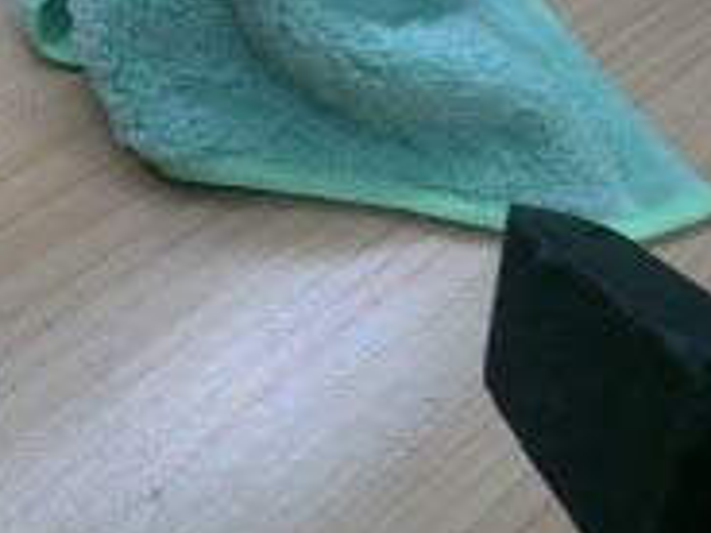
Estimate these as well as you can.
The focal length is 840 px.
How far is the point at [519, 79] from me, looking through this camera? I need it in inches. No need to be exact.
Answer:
8 inches
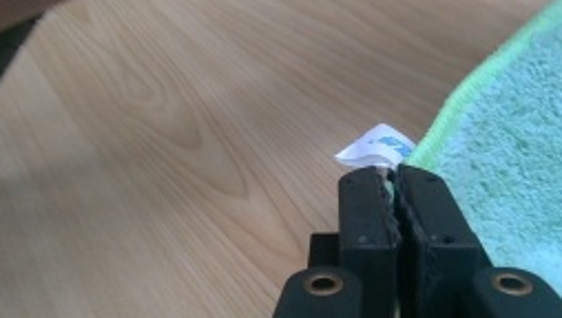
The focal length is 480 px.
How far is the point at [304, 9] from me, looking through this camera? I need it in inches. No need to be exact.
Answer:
11 inches
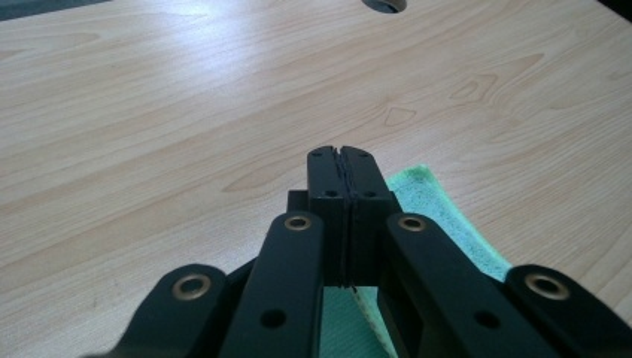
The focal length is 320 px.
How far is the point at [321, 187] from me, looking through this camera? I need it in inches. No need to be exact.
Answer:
4 inches
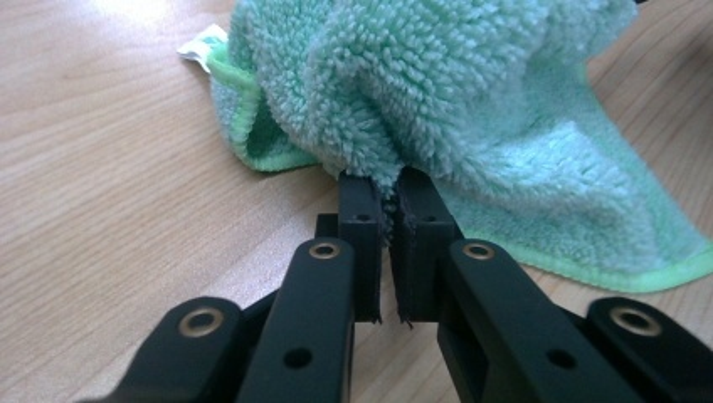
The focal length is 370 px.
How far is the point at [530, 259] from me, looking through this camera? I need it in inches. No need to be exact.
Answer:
4 inches
